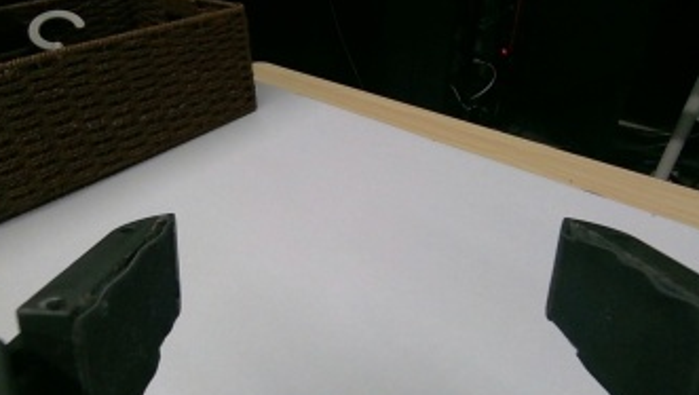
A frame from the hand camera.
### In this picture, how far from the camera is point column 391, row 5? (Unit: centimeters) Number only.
149.2

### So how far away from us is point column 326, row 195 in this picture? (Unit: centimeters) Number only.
41.1

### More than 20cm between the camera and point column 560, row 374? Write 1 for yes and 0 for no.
1

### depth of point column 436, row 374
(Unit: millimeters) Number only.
263

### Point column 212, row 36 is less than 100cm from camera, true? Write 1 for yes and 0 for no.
1

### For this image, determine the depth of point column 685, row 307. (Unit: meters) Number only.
0.069

